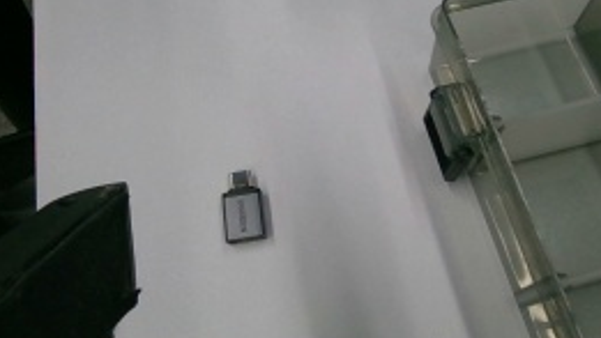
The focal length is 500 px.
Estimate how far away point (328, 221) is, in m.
0.185
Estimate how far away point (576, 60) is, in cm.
20.4
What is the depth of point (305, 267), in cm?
17.9
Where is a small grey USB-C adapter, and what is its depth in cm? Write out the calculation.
Location: (242, 196)
Edge pixels: (238, 171), (246, 239)
Size in pixels = sqrt((246 - 238)^2 + (239 - 171)^2) = 68 px
True size ≈ 2.6 cm
Depth = focal length * true size / size in pixels = 500 * 2.6 / 68 = 19.1 cm
